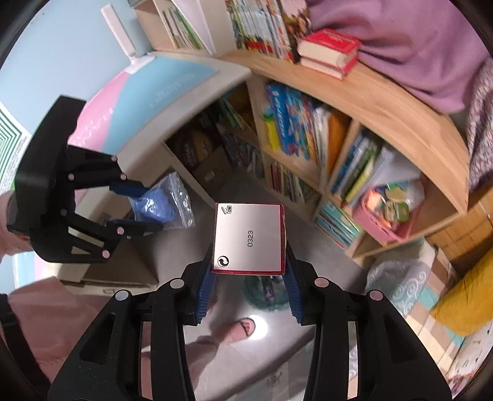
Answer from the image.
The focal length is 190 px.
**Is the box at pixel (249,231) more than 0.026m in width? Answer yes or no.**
Yes.

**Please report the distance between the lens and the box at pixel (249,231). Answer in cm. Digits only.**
9.8

